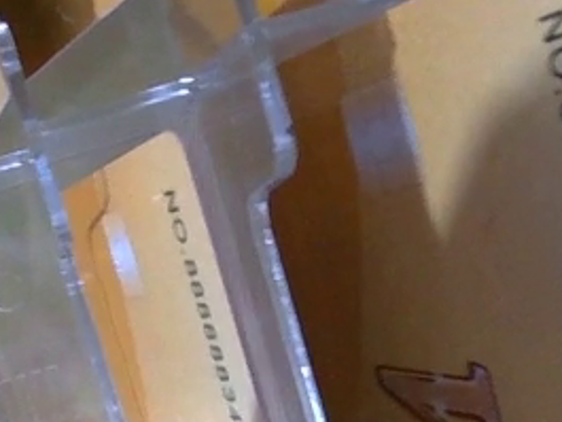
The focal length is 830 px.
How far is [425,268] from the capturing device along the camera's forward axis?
84mm

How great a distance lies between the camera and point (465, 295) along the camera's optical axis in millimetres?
80

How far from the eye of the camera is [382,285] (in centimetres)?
9.0

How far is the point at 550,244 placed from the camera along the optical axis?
0.073 meters

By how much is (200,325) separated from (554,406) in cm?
3.7

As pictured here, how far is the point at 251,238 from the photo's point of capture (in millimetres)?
81

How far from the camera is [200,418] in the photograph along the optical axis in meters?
0.095

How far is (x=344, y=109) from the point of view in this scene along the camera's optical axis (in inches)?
3.42

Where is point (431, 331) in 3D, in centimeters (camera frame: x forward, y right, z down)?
(8.5, 1.6, 1.3)

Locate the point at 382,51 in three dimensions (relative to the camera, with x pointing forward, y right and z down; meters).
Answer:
(0.081, 0.010, -0.015)

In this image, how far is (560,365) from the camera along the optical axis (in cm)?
7.4

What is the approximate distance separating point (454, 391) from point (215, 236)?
0.096 feet

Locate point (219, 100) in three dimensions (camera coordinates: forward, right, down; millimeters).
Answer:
(82, -6, -10)

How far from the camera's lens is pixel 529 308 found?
75 mm
